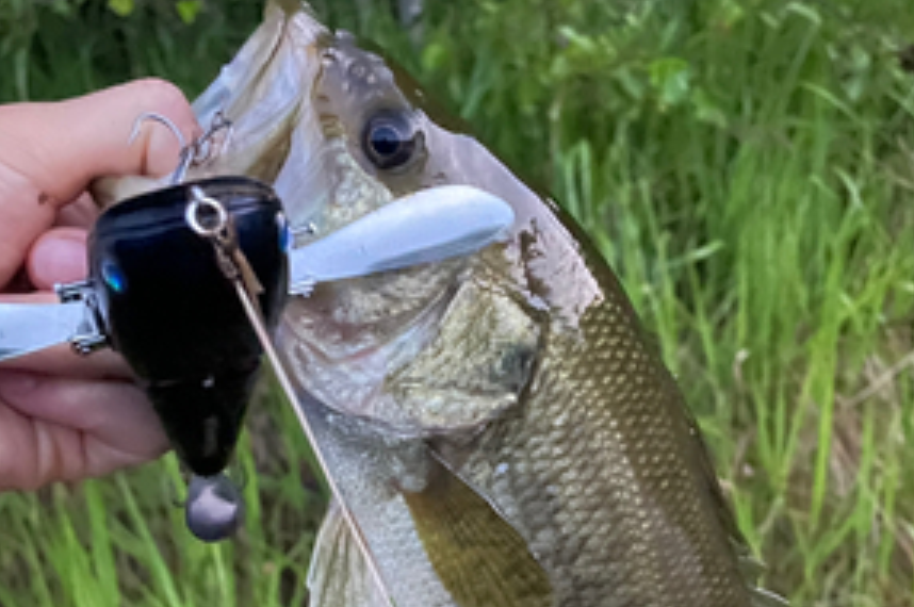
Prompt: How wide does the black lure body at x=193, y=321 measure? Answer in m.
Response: 0.039

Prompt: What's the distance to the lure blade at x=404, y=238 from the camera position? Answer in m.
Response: 0.381

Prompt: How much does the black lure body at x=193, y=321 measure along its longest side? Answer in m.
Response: 0.079

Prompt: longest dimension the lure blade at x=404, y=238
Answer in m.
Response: 0.054

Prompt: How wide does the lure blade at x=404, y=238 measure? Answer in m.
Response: 0.016

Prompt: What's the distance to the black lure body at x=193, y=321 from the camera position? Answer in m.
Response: 0.360

